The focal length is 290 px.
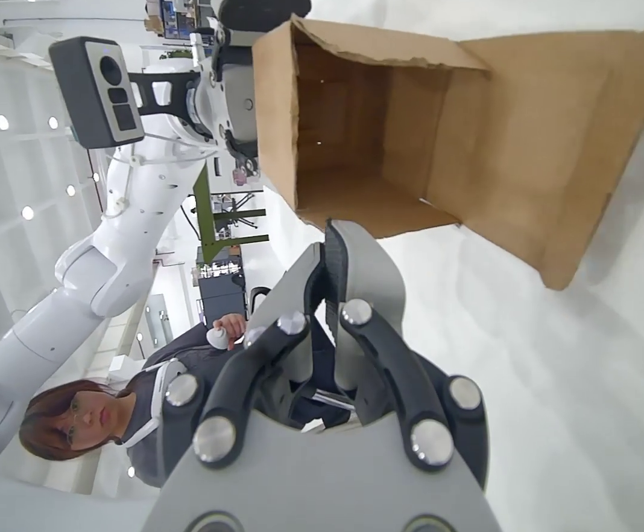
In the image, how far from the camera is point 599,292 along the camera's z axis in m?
0.089

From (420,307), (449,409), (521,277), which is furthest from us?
(420,307)

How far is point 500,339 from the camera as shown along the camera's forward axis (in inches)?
5.33

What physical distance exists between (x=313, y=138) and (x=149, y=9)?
20.700ft

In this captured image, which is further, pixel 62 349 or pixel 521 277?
pixel 62 349

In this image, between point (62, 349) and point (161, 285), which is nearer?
point (62, 349)

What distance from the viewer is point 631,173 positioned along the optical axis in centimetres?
7.3

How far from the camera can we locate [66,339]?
1.387ft

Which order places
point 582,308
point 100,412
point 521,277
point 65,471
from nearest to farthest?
point 582,308
point 521,277
point 100,412
point 65,471

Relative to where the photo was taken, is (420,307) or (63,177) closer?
(420,307)

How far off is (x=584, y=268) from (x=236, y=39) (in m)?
0.221

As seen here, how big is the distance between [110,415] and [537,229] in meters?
1.033

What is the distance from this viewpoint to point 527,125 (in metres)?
0.099

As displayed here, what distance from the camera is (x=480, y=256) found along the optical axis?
136 mm

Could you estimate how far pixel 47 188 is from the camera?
5.046 metres

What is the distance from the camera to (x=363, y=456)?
5.7 cm

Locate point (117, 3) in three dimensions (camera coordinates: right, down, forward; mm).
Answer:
(-3386, -4275, 4150)

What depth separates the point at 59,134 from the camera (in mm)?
5330

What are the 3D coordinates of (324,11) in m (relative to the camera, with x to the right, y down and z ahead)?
(0.000, -0.232, 0.236)

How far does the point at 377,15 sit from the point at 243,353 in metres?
0.218

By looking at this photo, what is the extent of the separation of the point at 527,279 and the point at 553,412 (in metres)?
0.058

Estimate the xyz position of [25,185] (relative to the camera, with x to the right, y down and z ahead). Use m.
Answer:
(-5.003, -1.322, 4.609)

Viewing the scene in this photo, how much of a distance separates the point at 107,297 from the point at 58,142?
7281mm
